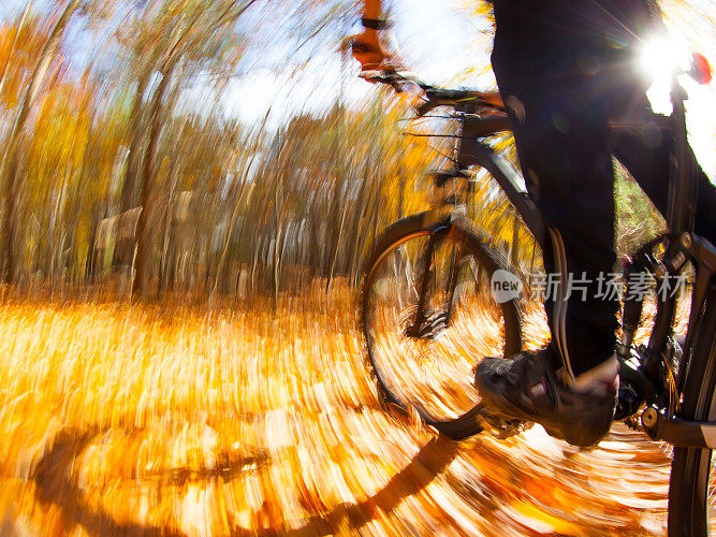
<question>Can I get the width of the bicycle front wheel at (442, 323) in centimeters? Leave out the unit.</question>
<answer>73</answer>
<question>The length of the cyclist's shoe at (550, 395) is what in centimeters? Leave out the unit.</question>
<answer>29</answer>
<question>How far apart, point to point, are the bicycle front wheel at (442, 323) and the cyclist's shoe at (550, 395) in centimeters? Leave out the unit.</question>
<answer>77</answer>
<question>Compare the cyclist's shoe at (550, 395) with the bicycle front wheel at (442, 323): which one is closer to the camera?</question>
<answer>cyclist's shoe</answer>
